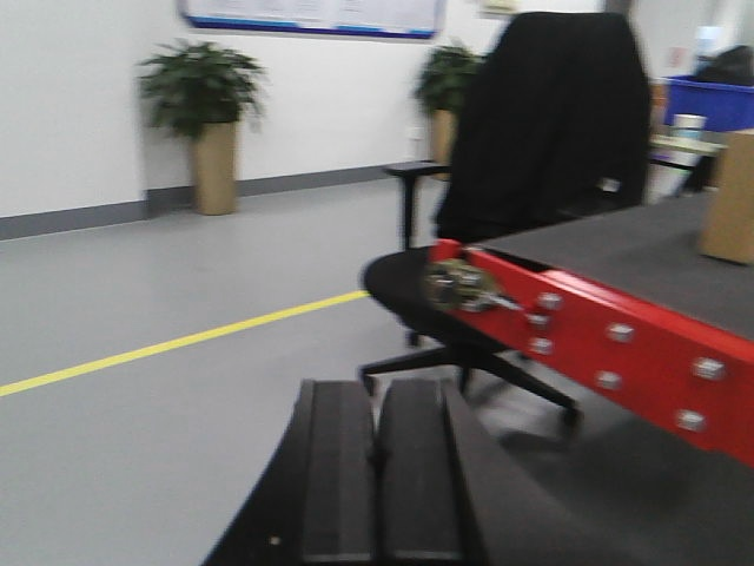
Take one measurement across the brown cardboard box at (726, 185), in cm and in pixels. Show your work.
Physical span ≈ 16.5 cm
Endpoints: (726, 142), (726, 261)
Span in pixels = 261 − 142 = 119 px
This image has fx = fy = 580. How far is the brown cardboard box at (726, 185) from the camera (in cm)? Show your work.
Depth = focal length × physical span / span in pixels = 580 × 16.5 / 119 = 80.4 cm
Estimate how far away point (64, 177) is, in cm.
319.8
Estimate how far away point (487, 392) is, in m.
1.81
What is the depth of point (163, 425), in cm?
163.6
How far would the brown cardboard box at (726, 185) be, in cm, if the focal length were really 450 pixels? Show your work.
Depth = focal length × physical span / span in pixels = 450 × 16.5 / 119 = 62.4 cm
